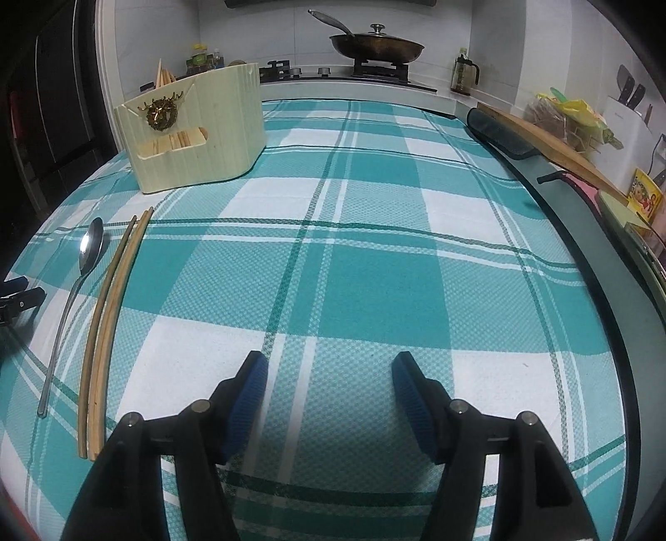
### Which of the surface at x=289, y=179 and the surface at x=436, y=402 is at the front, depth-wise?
the surface at x=436, y=402

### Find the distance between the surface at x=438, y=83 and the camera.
79.1 cm

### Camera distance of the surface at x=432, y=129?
38.7 cm

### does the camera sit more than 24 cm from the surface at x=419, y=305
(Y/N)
N

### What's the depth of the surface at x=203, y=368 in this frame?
11.7 cm

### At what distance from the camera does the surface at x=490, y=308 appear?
13.9 cm

